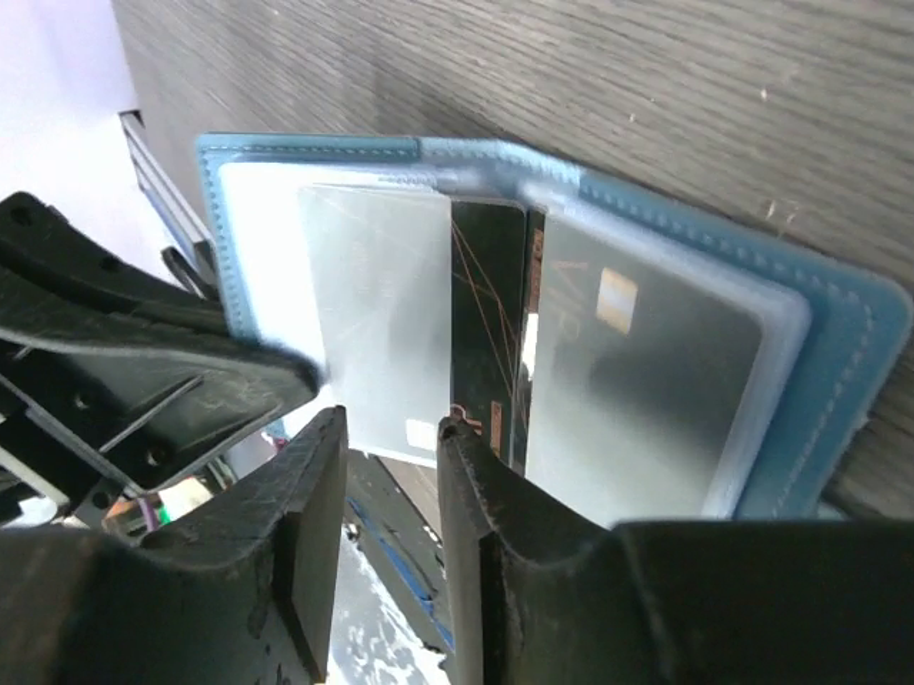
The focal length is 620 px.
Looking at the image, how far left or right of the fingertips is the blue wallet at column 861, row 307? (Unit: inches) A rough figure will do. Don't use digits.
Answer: Three inches to the right
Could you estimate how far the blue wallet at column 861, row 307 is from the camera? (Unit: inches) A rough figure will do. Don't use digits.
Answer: Three inches
